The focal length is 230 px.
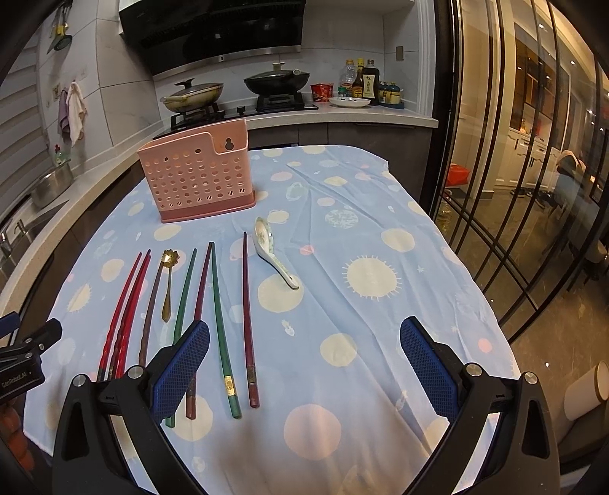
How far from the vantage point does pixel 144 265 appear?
0.294 metres

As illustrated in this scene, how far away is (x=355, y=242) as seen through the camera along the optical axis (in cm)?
31.6

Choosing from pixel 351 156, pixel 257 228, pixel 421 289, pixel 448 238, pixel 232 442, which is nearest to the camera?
pixel 232 442

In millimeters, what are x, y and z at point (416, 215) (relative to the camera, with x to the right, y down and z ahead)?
(186, -69, 366)

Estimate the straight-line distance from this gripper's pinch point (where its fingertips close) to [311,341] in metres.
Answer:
0.096

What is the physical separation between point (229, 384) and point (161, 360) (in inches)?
5.11

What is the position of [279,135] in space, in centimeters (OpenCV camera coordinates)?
(-10.3, -47.4, 84.2)

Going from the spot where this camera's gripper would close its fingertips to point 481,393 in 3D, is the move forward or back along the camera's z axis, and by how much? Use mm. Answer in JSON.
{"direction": "back", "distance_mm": 79}

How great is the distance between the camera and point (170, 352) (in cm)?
7.8

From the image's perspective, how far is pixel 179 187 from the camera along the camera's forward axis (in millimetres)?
338

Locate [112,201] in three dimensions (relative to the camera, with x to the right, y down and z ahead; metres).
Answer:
(-0.664, -0.189, 0.594)

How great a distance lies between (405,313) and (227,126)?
1.259 feet

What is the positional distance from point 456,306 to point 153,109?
1638mm

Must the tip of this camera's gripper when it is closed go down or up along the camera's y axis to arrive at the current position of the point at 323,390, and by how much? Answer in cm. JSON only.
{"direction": "down", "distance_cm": 7.7}

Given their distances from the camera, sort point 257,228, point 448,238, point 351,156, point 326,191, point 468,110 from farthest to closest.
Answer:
point 448,238, point 468,110, point 351,156, point 326,191, point 257,228

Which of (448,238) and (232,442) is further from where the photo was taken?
(448,238)

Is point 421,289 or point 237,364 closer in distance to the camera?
point 237,364

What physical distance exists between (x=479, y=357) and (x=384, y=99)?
1.287m

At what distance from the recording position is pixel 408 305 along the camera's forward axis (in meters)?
0.239

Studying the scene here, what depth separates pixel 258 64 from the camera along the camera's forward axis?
1016 mm

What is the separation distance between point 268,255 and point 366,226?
0.153 meters

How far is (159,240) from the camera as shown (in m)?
0.336

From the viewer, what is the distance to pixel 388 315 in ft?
0.755

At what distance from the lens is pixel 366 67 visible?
906 mm

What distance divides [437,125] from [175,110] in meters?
1.252

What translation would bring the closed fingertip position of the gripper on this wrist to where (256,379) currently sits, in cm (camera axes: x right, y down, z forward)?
(-4.4, 7.2, 5.6)

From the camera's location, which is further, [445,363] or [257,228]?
[257,228]
